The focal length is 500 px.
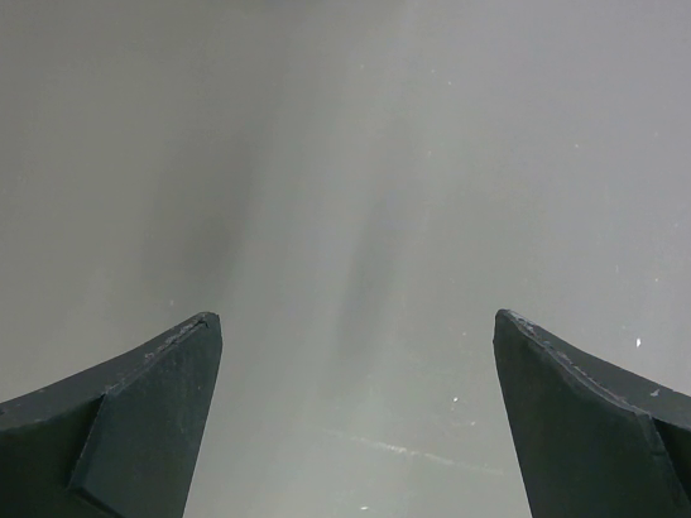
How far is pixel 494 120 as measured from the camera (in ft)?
1.181

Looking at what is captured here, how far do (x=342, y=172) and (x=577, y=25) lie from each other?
22.7cm

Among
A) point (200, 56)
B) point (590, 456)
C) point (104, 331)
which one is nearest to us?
point (590, 456)

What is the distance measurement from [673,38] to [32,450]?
0.503 meters

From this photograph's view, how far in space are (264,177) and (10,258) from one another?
0.156 metres

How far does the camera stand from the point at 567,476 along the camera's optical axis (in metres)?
0.096

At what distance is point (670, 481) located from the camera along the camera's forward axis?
64 millimetres

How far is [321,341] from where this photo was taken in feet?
1.053

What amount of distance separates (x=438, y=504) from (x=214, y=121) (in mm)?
293

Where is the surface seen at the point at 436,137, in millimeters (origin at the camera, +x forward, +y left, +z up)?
(349, -64, 86)

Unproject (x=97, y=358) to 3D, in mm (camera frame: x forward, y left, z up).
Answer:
(293, 147, -59)

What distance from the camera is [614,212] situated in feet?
1.228

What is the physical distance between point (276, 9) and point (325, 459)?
29.9 centimetres

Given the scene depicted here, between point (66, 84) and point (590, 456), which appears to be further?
point (66, 84)

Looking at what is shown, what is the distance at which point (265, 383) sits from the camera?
312mm

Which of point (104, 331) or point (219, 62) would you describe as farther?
point (219, 62)

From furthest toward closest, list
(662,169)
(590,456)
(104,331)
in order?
1. (662,169)
2. (104,331)
3. (590,456)

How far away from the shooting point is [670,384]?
0.373 m

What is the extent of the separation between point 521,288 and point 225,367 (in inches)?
8.32

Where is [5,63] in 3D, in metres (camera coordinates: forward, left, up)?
(0.296, 0.204, 0.117)

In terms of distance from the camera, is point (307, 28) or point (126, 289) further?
point (307, 28)

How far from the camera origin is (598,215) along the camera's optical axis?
371 millimetres

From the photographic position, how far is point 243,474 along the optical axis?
1.000ft
